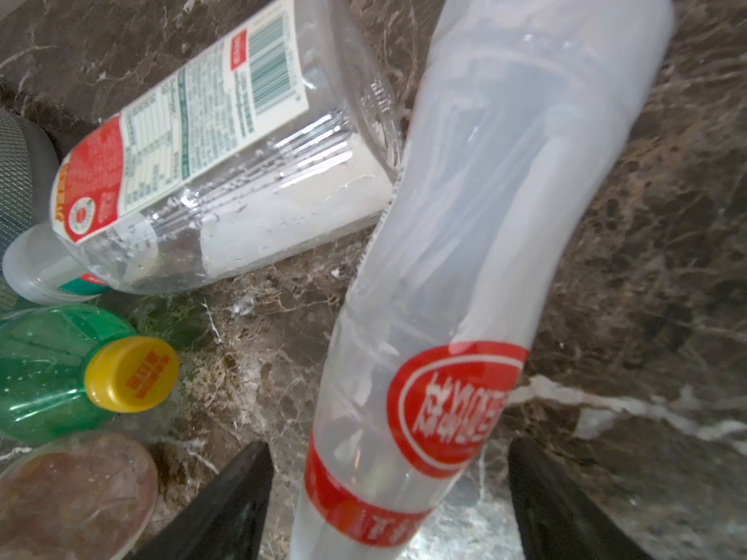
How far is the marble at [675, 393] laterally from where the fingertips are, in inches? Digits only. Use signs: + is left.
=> -3.4
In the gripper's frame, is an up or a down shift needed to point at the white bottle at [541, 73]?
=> up
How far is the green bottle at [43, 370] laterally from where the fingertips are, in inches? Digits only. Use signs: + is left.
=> 6.0
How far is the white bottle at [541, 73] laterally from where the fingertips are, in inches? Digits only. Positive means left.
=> -1.3
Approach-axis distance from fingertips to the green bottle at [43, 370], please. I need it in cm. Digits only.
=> 4.2
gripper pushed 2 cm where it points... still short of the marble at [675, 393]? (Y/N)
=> N.
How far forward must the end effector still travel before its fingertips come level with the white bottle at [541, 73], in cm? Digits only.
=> 2.0
